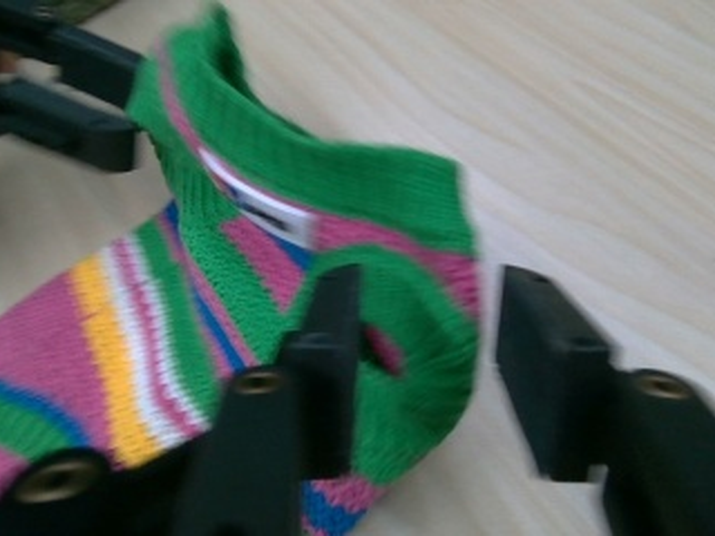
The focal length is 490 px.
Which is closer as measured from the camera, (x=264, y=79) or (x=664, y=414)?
(x=664, y=414)

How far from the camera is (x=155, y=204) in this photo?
0.24m

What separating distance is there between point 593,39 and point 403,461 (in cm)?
21.9

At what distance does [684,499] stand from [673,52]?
24.7 centimetres

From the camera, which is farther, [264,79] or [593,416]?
[264,79]

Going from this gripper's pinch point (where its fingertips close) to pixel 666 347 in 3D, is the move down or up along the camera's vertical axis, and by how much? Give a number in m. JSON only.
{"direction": "down", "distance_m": 0.023}

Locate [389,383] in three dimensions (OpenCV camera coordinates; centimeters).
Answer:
(1.1, 3.9, 16.6)

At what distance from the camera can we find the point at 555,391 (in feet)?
0.24

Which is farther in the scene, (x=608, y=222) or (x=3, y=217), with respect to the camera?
(x=3, y=217)

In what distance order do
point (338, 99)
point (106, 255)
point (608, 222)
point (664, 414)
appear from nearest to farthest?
1. point (664, 414)
2. point (608, 222)
3. point (106, 255)
4. point (338, 99)

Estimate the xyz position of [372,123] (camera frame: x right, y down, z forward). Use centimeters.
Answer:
(0.7, -7.1, 23.8)

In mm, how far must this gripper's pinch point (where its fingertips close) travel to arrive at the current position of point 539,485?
96

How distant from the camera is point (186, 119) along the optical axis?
0.590 feet

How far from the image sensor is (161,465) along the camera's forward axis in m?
0.06

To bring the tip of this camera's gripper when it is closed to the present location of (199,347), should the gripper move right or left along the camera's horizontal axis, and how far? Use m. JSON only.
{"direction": "left", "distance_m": 0.077}

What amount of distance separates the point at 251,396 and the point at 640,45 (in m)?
0.26

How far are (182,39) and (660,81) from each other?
0.685 feet

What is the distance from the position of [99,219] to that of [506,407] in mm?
207

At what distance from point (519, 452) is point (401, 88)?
0.580 ft

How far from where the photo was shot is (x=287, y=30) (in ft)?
0.91

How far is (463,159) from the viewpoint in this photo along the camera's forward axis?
22.0 centimetres

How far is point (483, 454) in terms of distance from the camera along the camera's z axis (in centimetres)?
16.9

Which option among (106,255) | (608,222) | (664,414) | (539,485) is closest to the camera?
(664,414)

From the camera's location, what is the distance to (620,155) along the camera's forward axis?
207 millimetres

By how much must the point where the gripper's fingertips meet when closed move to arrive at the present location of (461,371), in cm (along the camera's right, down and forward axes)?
(1.3, 2.1, 1.6)

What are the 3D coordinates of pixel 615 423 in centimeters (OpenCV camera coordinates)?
(3.6, 2.2, 6.6)

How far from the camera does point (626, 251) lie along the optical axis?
189mm
